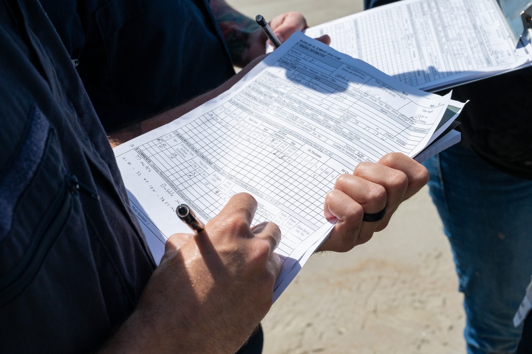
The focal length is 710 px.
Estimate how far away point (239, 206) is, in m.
0.504
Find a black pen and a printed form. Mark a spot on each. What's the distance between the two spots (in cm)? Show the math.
Black pen: pixel (267, 31), depth ≈ 68.2 cm
Printed form: pixel (276, 144), depth ≈ 59.3 cm
Offset across the image ≈ 11.3 cm
Depth offset = 68.2 − 59.3 = 8.9 cm
Straight-line distance = √(offset across the image² + depth offset²) = √(11.3² + 8.9²) = 14.4 cm
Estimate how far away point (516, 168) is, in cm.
70.9
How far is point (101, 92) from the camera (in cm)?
66.9
